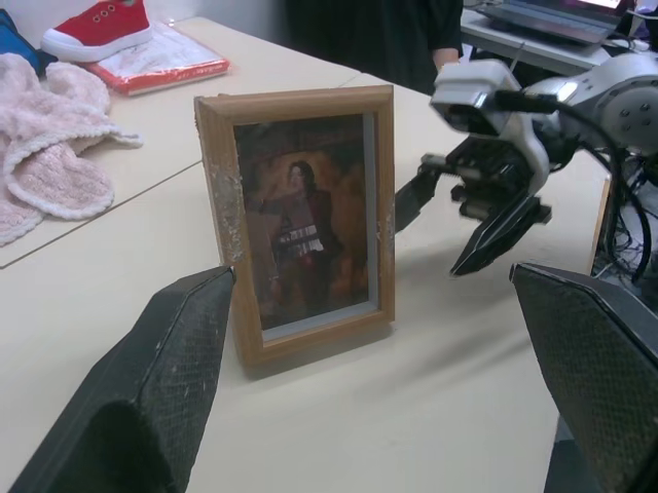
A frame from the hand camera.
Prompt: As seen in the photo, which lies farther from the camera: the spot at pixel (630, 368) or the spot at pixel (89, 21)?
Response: the spot at pixel (89, 21)

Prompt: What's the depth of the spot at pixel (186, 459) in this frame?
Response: 0.067 metres

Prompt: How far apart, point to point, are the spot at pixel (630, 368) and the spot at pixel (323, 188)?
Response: 0.191 metres

